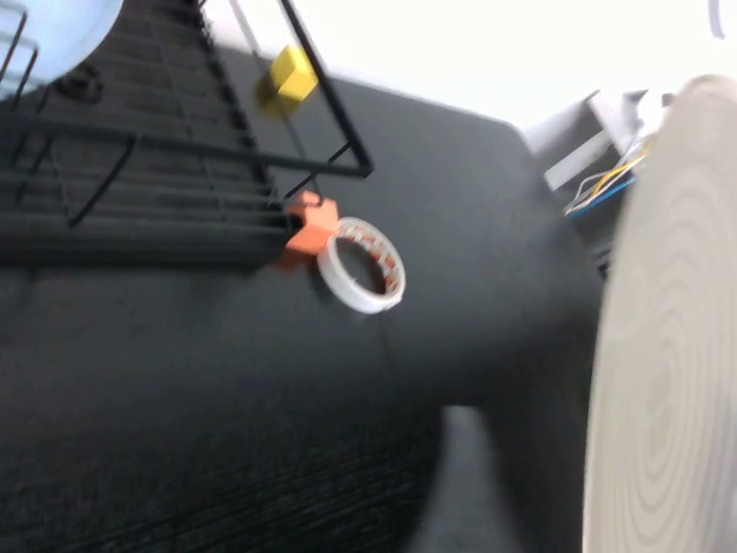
Operator: Which of the two, pixel <637, 48> or pixel <241, 295>, is further from the camera? Use a full sentence.
Robot: Of the pair pixel <637, 48> and pixel <241, 295>, the one farther out is pixel <637, 48>.
Operator: Estimate how far from the lens pixel <95, 419> is. Answer in meters. Use a full sentence.
Robot: Pixel <95, 419> lies at roughly 0.431 m from the camera.
Operator: What's the straight distance from pixel <95, 419> over to pixel <22, 278>, in meters? Use a full sentence.
Robot: The 3D distance between pixel <95, 419> and pixel <22, 278> comes to 0.104 m.
Operator: Where along the depth axis is pixel <22, 278>, counting from the camera, in meters? Use a full sentence.
Robot: Measured from the camera, pixel <22, 278> is 0.449 m away.
Operator: From this vantage point, how far off is pixel <314, 82>, in meters? Use a full sentence.
Robot: Looking through the camera, pixel <314, 82> is about 0.767 m away.
